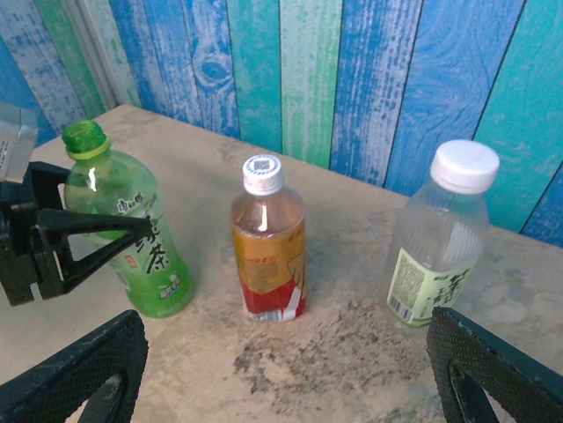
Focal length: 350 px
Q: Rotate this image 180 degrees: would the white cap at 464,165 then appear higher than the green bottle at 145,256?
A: no
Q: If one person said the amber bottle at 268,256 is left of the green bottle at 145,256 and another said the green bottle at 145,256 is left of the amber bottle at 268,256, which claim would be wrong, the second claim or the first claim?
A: the first claim
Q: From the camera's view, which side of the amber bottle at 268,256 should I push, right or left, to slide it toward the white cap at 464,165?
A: left
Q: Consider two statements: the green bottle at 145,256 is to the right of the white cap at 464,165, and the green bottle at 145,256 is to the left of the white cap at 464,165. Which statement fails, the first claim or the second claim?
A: the first claim
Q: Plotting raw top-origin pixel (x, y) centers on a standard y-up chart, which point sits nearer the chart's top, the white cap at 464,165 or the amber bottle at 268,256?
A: the amber bottle
